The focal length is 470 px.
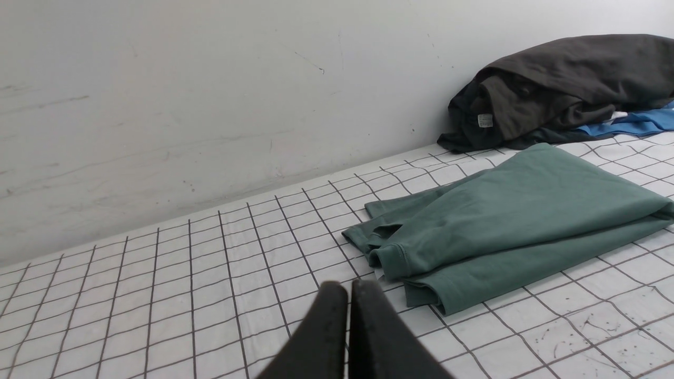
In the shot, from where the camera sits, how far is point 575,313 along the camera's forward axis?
1.450ft

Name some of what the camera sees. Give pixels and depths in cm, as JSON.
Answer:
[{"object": "ribbed cuff", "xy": [392, 259], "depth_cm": 49.3}]

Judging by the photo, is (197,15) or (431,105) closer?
(197,15)

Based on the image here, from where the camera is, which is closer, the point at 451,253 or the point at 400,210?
the point at 451,253

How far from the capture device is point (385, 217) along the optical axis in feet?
2.088

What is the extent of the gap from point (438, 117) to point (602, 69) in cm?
27.5

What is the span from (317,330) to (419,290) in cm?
42.2

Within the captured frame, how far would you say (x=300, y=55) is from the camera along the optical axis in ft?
2.461

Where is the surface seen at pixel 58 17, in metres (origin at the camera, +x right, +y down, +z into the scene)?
(-0.364, -0.232, 0.618)

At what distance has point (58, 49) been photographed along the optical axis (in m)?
0.634

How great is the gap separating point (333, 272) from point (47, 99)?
462 mm

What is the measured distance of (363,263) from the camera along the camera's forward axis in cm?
57.3

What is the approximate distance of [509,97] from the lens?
0.791 metres

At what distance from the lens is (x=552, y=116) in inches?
30.86

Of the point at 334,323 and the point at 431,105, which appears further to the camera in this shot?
the point at 431,105

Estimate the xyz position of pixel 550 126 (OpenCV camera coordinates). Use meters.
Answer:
(0.348, -0.114, 0.787)

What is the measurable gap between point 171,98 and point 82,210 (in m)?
0.224

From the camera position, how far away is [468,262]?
490 mm
